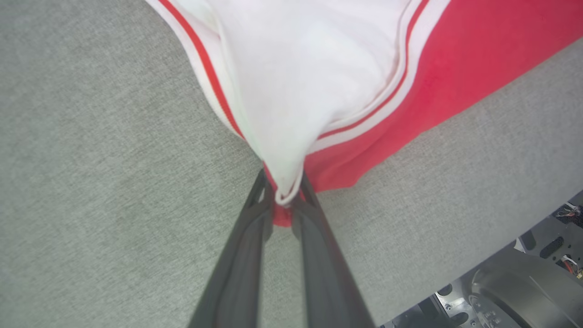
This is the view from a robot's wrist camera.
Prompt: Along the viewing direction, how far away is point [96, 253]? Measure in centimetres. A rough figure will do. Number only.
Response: 13

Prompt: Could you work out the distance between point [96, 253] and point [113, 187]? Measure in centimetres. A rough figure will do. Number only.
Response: 4

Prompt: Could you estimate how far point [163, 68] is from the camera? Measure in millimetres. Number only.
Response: 119

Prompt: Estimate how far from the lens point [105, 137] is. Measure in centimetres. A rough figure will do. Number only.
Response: 12

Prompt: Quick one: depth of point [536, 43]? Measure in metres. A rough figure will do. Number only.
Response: 0.13

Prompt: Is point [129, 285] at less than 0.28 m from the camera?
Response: yes

